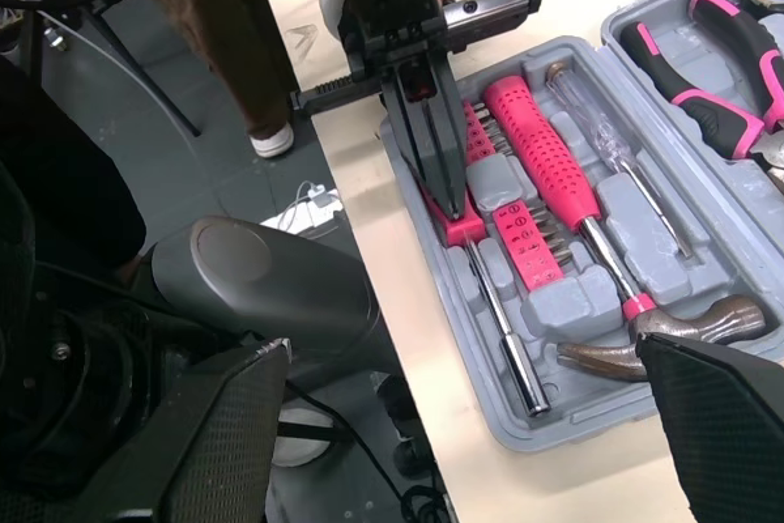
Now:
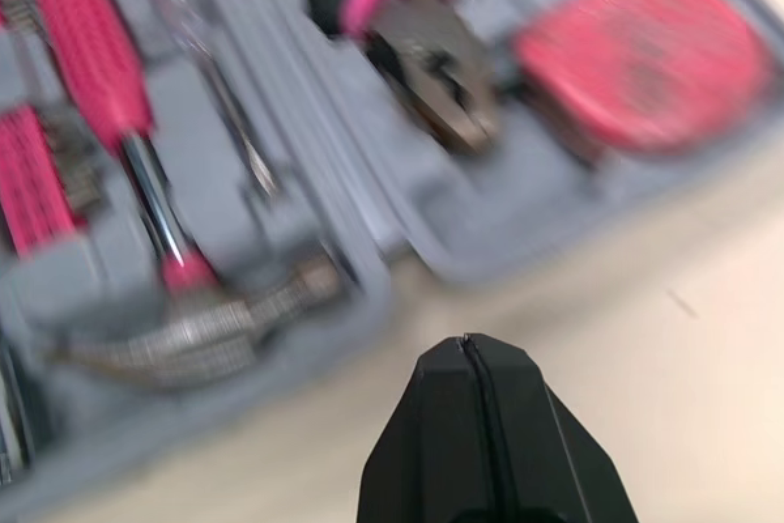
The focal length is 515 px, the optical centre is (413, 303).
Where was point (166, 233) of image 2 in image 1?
[626, 280]
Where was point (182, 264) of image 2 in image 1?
[636, 300]
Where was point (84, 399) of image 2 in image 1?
[576, 380]
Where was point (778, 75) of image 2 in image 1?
out of view
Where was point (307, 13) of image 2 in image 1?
[706, 142]
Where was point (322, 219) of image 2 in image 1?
[740, 276]
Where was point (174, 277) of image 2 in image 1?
[630, 307]
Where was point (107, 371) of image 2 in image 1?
[597, 363]
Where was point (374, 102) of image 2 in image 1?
[766, 201]
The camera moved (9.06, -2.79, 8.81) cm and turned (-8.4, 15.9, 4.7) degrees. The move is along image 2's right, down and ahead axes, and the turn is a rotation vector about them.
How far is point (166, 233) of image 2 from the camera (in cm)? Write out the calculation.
Same point in image 1: (626, 280)
Lens distortion: small
With the camera's turn undone = (626, 280) rotated by (8.4, -15.9, -4.7) degrees = (469, 196)
Shift in x = 469 - 166 = 303 px
Pixels from centre = 469 - 413 = 56 px
Depth = (focal length * move right - pixels from centre * move ahead) / shift = (515 * 9.06 - 56 * 8.81) / 303 = (4665.9 - 493.36) / 303 = 4172.54 / 303 = 13.8 cm
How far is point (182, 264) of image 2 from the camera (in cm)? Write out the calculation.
Same point in image 1: (636, 300)
Lens distortion: small
With the camera's turn undone = (636, 300) rotated by (8.4, -15.9, -4.7) degrees = (479, 215)
Shift in x = 479 - 182 = 297 px
Pixels from centre = 479 - 413 = 66 px
Depth = (focal length * move right - pixels from centre * move ahead) / shift = (515 * 9.06 - 66 * 8.81) / 297 = (4665.9 - 581.46) / 297 = 4084.44 / 297 = 13.8 cm
